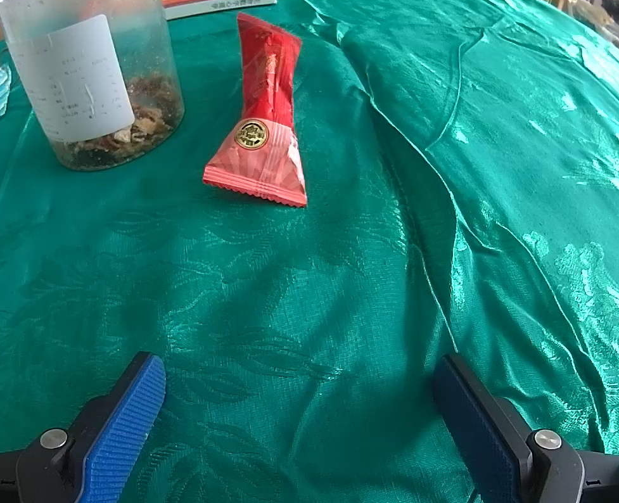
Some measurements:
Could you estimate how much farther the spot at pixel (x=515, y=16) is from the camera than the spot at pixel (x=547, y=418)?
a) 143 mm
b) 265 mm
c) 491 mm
b) 265 mm
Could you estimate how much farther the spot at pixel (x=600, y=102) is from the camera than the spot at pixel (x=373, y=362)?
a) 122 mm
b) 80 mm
a) 122 mm
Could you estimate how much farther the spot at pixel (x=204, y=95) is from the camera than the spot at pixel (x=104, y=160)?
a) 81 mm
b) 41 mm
b) 41 mm
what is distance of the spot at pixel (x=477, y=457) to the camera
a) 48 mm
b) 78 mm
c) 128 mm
b) 78 mm
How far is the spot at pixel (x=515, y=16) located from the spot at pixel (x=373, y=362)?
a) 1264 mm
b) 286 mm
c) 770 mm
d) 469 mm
d) 469 mm
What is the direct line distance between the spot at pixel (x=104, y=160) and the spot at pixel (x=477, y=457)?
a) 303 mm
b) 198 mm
b) 198 mm
